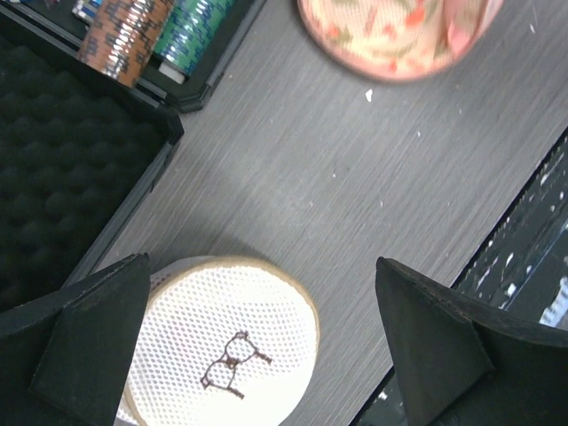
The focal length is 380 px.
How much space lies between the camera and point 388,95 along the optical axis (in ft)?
1.220

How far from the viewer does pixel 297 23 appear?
348 millimetres

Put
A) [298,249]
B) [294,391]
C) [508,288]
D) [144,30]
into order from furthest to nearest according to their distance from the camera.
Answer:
[508,288] → [298,249] → [294,391] → [144,30]

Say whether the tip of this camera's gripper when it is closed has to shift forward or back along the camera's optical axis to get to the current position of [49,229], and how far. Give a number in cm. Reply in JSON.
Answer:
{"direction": "forward", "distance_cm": 7.9}

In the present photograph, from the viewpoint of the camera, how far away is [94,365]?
0.323ft

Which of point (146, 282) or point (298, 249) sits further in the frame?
point (298, 249)

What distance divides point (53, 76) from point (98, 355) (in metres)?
0.245

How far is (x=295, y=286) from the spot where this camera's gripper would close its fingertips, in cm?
17.5

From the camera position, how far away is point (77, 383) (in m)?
0.089

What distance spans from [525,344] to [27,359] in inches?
3.51

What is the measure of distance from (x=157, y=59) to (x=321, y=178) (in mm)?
177

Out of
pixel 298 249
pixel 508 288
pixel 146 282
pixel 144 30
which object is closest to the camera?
pixel 146 282

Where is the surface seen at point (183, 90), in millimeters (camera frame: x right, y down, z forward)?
(-77, -94, 289)

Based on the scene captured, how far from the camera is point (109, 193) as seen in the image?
25.2 cm

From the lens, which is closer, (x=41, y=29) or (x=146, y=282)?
(x=146, y=282)

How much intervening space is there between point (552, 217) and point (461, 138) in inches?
5.46

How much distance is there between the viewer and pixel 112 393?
110mm

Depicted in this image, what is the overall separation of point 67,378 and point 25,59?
0.880 ft

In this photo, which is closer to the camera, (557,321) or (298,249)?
(298,249)

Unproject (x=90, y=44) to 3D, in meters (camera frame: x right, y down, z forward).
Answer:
(-0.121, -0.105, 0.234)

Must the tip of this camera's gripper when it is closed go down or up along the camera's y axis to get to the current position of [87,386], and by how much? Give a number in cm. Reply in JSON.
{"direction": "down", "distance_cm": 2.6}

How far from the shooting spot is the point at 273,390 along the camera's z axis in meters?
0.313

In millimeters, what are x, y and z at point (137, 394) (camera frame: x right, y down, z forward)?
(-109, 135, 278)

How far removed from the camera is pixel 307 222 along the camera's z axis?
0.370m

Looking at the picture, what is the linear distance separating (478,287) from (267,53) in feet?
1.052

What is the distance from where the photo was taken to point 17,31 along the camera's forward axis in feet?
0.852

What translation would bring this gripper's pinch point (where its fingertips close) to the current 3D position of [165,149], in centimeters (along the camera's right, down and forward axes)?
(-7.5, -6.3, 11.8)
